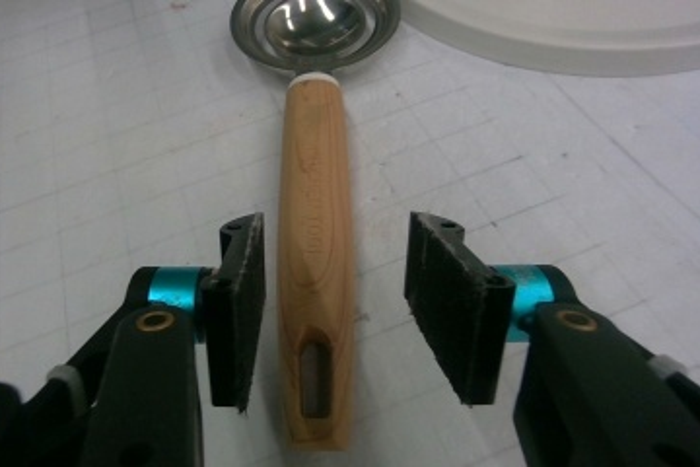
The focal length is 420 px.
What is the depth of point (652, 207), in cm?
13.4
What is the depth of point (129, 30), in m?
0.22
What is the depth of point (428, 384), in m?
0.12
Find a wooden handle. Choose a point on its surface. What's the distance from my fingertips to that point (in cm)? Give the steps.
Where the fingertips would meet: at (327, 257), depth ≈ 11.2 cm
Wooden handle: at (315, 277), depth ≈ 11.8 cm
Ahead = object depth - fingertip depth = 11.8 - 11.2 = 0.6 cm
Right of the fingertips ≈ -0.3 cm
Down from the fingertips ≈ 0.6 cm
Straight-line distance = √(ahead² + right² + down²) = √(0.6² + (-0.3)² + 0.6²) = 0.9 cm
